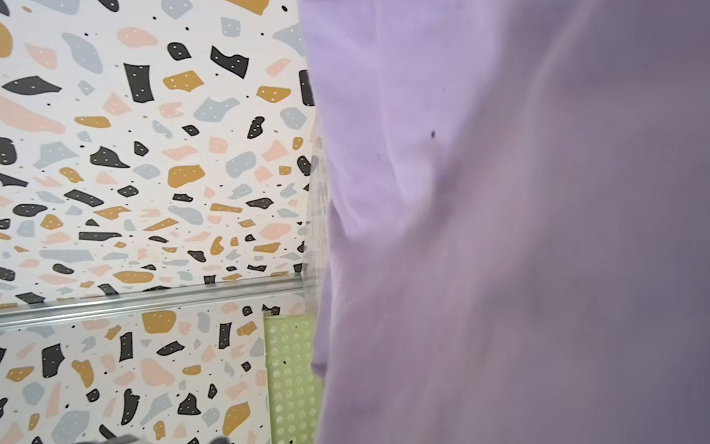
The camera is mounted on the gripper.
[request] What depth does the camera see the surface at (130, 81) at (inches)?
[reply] I'd estimate 18.7 inches.
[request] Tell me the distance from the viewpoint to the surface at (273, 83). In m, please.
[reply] Roughly 0.497 meters from the viewpoint.
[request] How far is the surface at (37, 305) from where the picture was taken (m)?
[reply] 0.846 meters.
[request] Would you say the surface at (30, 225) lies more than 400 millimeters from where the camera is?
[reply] yes
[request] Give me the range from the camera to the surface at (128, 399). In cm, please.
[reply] I'd say 81.0 centimeters.
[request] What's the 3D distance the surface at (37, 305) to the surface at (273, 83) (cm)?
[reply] About 69.2 centimeters apart.
